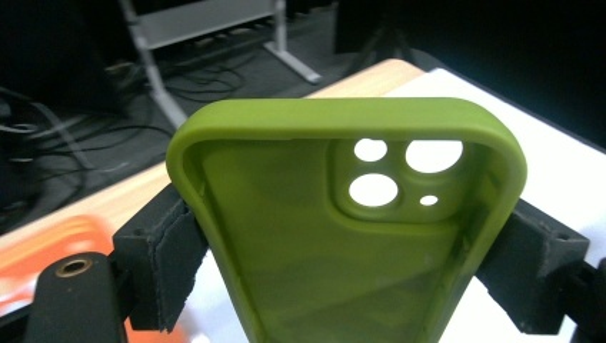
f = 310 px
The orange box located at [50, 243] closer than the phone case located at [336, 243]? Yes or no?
no
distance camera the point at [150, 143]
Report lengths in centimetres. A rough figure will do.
143cm
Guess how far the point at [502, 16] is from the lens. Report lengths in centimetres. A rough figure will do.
101cm
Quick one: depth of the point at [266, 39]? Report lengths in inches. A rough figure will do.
81in
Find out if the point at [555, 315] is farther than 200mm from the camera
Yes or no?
no
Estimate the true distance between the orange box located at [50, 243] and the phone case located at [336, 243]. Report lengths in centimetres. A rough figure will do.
18cm
